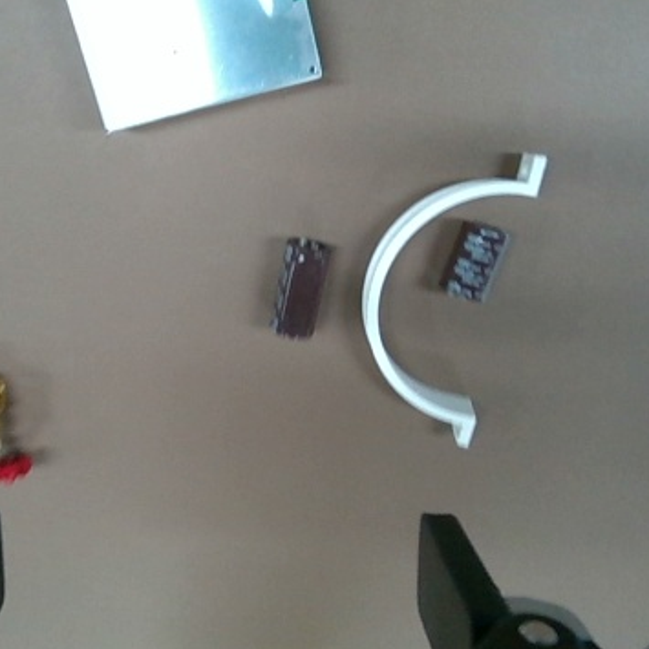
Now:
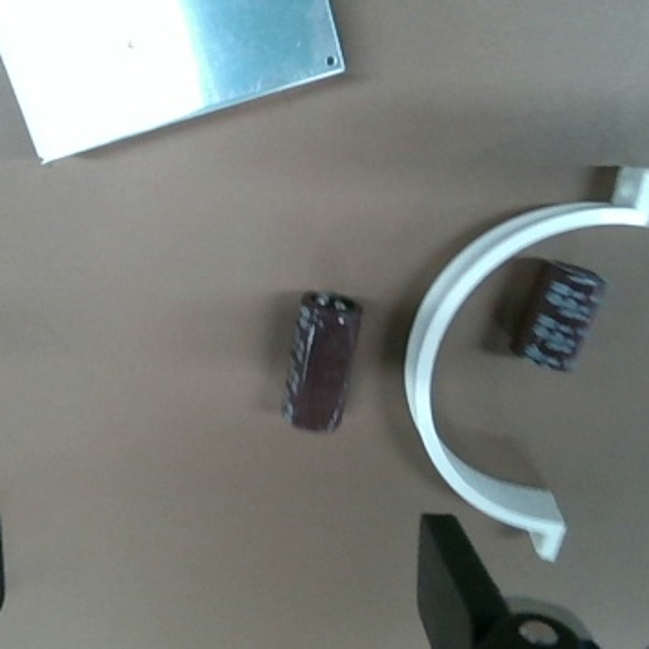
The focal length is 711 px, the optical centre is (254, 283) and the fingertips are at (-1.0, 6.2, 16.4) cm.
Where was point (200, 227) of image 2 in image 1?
[215, 186]
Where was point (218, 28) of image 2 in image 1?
[235, 44]
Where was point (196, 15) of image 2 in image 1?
[219, 34]
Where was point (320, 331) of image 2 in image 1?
[300, 264]
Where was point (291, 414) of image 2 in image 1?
[276, 326]
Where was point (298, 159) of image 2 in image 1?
[288, 139]
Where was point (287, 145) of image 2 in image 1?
[281, 128]
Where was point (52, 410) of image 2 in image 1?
[98, 319]
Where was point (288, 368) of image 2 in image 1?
[275, 292]
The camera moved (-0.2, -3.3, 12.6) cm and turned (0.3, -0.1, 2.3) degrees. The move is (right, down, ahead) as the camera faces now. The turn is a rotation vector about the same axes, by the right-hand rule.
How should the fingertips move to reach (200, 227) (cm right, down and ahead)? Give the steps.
Same point in image 1: (215, 186)
Lens distortion: small
Without the rotation = (215, 186) rotated by (-0.3, 0.1, -2.3) degrees = (212, 191)
Disparity in y = 191 − 227 = -36 px
Pixels from centre = 191 − 283 = -92 px
Depth = (focal length × move down − pixels from centre × move ahead) / disparity = (711 × (-3.3) − (-92) × 12.6) / (-36) = (-2346.3 − (-1159.2)) / (-36) = -1187.1 / (-36) = 33.0 cm
Right of the camera = (x − centre x) × depth / focal length = (200 − 254) × 33.0 / 711 = -2.5 cm
Down from the camera = (y − centre y) × depth / focal length = (227 − 283) × 33.0 / 711 = -2.6 cm
From the fingertips = (right, down, depth) − fingertips = (-2.5, -2.6, 33.0) − (-1.0, 6.2, 16.4) = (-1.5, -8.8, 16.6) cm
If I closed now, would that point be between the fingertips? no
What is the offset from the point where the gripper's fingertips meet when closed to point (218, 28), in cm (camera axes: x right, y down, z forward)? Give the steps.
Same point in image 1: (235, 44)
Lens distortion: small
Without the rotation = (235, 44) rotated by (-0.3, 0.1, -2.3) degrees = (227, 49)
Disparity in y = 49 − 28 = 21 px
Pixels from centre = 49 − 283 = -234 px
Depth = (focal length × move down − pixels from centre × move ahead) / disparity = (711 × (-3.3) − (-234) × 12.6) / 21 = (-2346.3 − (-2948.4)) / 21 = 602.1 / 21 = 28.7 cm
Right of the camera = (x − centre x) × depth / focal length = (218 − 254) × 28.7 / 711 = -1.5 cm
Down from the camera = (y − centre y) × depth / focal length = (28 − 283) × 28.7 / 711 = -10.3 cm
From the fingertips = (right, down, depth) − fingertips = (-1.5, -10.3, 28.7) − (-1.0, 6.2, 16.4) = (-0.5, -16.5, 12.3) cm
If I closed now, would that point be between the fingertips? no
